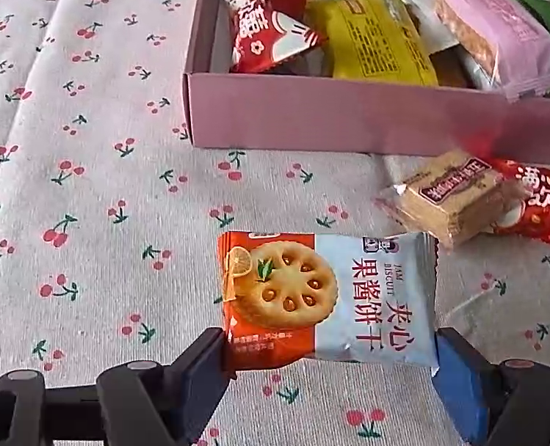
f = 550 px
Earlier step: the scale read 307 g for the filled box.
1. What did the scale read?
The scale read 307 g.
2. Find the real distance, not the image one, between the pink box seen at (408, 123) and the cracker pack seen at (452, 193). Tell me briefly.
About 4.5 centimetres.
3. Of the cracker pack seen at (452, 193) and pixel (294, 395), which is a longer way from the camera? Tell me briefly.
The cracker pack seen at (452, 193) is farther.
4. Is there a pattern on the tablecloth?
Yes, it has a printed cherry pattern.
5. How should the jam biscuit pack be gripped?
Grip it gently by its two ends so the biscuits inside don't get crushed.
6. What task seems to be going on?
Picking up packaged snacks, perhaps to box them.
7. From the camera's point of view, how much farther is the pink box seen at (408, 123) than the biscuit pack seen at (327, 299)? Tell me briefly.
Roughly 10.9 centimetres farther from the camera.
